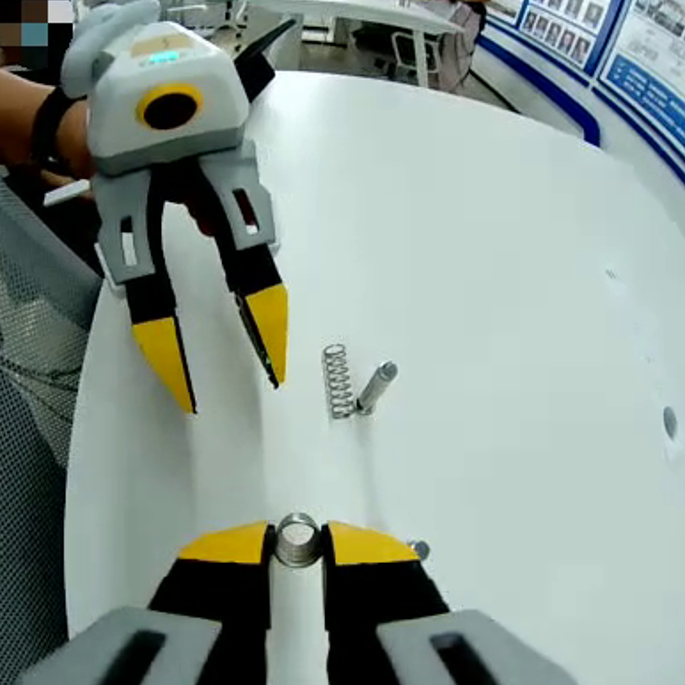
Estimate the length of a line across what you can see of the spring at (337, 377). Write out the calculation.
Real size ≈ 5.5 cm
Endpoints: (333, 344), (343, 418)
Apparent size = √((343 − 333)² + (418 − 344)²) = 75 px
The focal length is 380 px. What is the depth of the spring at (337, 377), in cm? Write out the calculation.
Distance from the camera = focal length × real size / apparent size = 380 × 5.5 / 75 = 27.9 cm
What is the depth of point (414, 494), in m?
0.227
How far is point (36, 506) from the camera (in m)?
0.200
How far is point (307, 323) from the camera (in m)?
0.285
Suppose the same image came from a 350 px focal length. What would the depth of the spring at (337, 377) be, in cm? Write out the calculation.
Distance from the camera = focal length × real size / apparent size = 350 × 5.5 / 75 = 25.7 cm
